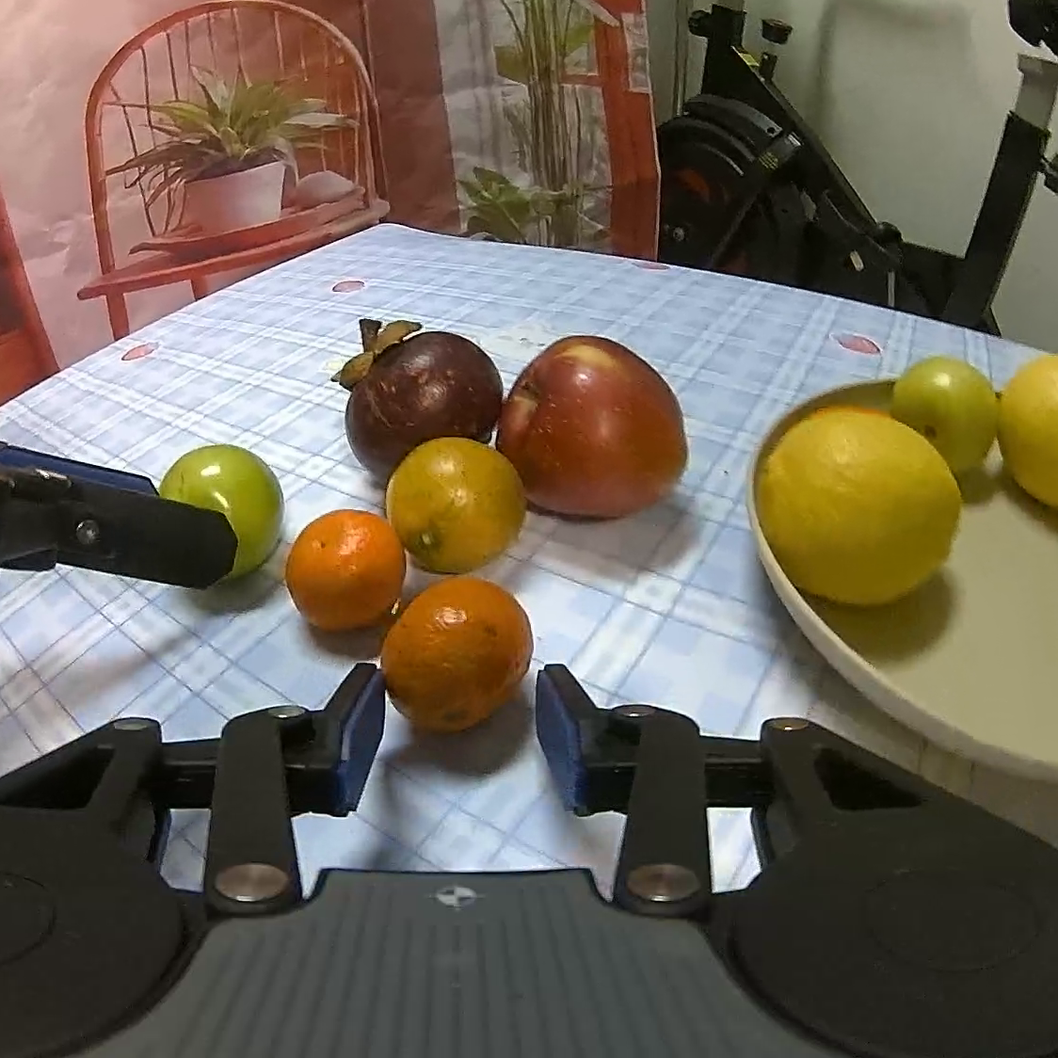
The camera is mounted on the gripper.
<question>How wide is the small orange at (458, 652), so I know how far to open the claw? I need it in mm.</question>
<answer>Approximately 35 mm.</answer>
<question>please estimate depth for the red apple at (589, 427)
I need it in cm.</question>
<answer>Maybe 20.7 cm.</answer>
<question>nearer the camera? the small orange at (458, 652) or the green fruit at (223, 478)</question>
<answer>The small orange, by the look of it.</answer>
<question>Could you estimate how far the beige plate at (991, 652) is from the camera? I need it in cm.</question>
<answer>Roughly 15.9 cm from the viewpoint.</answer>
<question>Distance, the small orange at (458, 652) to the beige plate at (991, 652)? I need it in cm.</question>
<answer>roughly 15.7 cm</answer>
